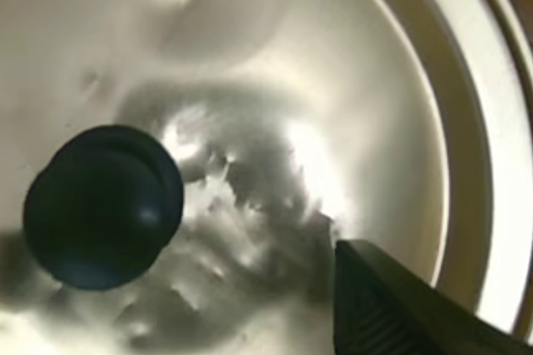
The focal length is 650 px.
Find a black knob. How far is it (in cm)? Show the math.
Pixel: (104, 205)
Edges: (50, 161), (158, 253)
Span in pixels = √((158 − 50)² + (253 − 161)²) = 142 px
Actual span ≈ 2.3 cm
Depth = focal length × actual span ÷ span in pixels = 650 × 2.3 ÷ 142 = 10.5 cm
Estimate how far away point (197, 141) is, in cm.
12.9
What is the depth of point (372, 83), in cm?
13.2
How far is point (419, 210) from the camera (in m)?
0.132
